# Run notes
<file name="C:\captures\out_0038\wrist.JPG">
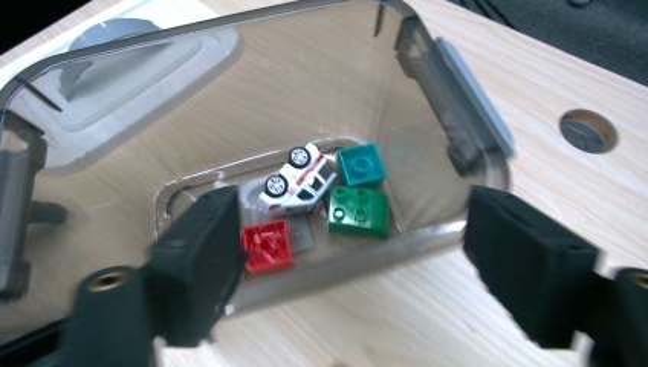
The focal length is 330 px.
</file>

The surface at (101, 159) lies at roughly 309 mm from the camera.
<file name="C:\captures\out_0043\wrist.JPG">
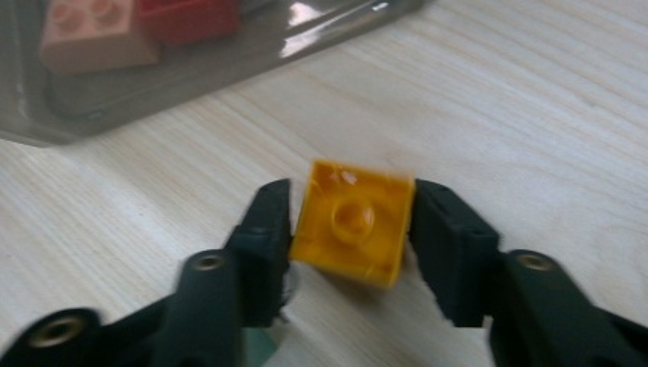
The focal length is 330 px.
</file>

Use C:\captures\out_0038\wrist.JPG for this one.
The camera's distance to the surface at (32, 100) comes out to 186 mm.
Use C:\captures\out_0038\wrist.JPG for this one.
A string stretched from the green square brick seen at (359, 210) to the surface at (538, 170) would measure 167 mm.
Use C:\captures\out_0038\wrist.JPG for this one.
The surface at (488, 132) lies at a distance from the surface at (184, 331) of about 146 mm.
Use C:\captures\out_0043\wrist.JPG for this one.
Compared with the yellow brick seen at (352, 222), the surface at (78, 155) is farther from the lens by 51 mm.
